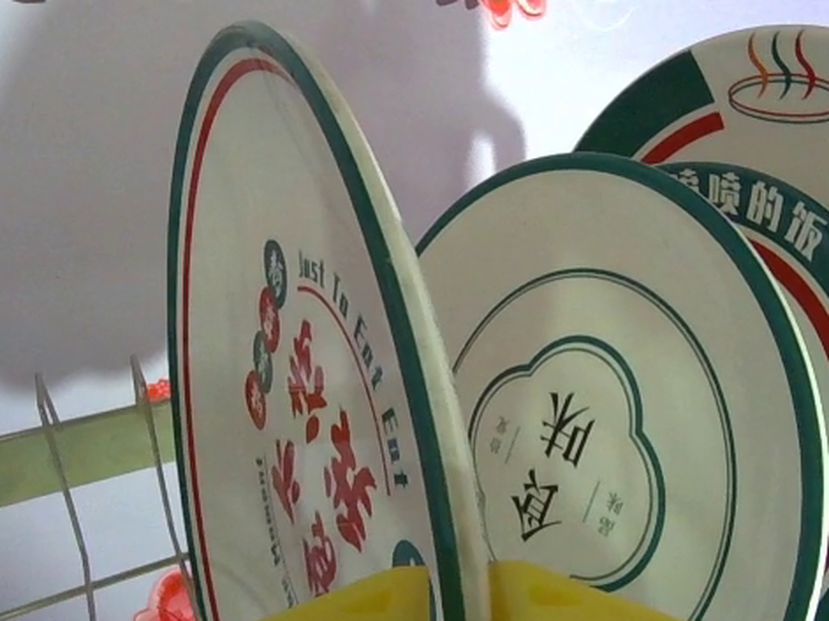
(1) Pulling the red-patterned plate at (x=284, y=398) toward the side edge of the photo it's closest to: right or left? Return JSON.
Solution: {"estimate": "left"}
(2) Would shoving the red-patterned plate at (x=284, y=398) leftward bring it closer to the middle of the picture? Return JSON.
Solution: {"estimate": "no"}
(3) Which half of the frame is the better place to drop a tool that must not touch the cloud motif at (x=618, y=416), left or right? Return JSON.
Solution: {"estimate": "left"}
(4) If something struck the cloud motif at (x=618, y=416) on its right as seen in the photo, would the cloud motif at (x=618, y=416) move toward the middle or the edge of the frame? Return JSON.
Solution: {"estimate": "the middle"}
